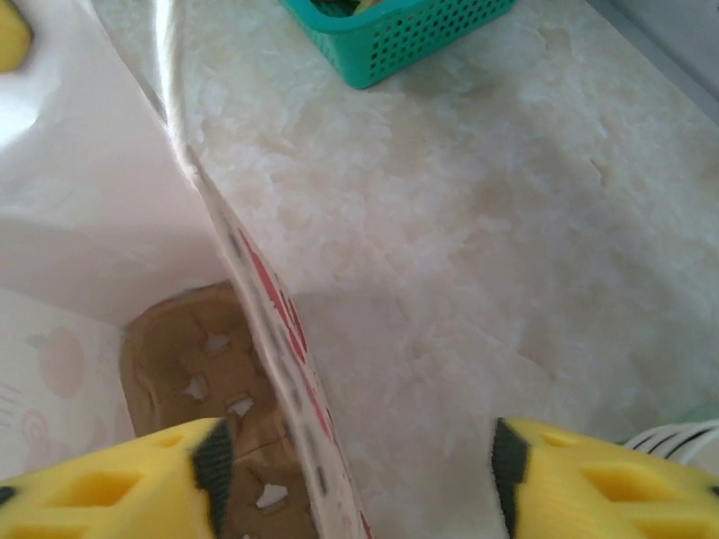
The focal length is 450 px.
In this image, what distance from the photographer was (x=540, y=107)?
1.320 ft

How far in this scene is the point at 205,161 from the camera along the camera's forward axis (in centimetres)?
41.0

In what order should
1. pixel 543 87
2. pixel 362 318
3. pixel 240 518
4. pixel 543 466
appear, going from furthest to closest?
1. pixel 543 87
2. pixel 362 318
3. pixel 240 518
4. pixel 543 466

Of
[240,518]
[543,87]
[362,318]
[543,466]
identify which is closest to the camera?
[543,466]

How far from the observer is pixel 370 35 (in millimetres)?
346

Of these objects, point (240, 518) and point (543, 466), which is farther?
point (240, 518)

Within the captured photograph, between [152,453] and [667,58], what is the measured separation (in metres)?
0.528

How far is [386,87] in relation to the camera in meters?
0.425

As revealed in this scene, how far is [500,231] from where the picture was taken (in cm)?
36.1

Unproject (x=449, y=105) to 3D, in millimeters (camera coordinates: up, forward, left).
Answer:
(152, 411, -83)

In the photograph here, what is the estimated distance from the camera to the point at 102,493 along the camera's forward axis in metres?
0.072

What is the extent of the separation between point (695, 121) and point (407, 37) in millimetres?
262

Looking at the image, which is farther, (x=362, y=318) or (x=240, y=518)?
(x=362, y=318)

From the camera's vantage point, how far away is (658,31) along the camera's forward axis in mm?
430

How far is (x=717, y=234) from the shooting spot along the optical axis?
34.6cm

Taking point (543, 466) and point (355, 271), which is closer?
point (543, 466)

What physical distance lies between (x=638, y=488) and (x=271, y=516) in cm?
27.5

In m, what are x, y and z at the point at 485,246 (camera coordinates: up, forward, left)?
(0.018, 0.357, -0.101)

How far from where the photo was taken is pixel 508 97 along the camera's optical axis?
1.343ft

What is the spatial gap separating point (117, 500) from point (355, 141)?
36.8 centimetres

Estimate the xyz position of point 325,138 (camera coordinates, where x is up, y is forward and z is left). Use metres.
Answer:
(0.120, 0.408, 0.032)

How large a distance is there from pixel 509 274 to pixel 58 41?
30.9cm

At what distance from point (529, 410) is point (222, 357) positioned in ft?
0.719
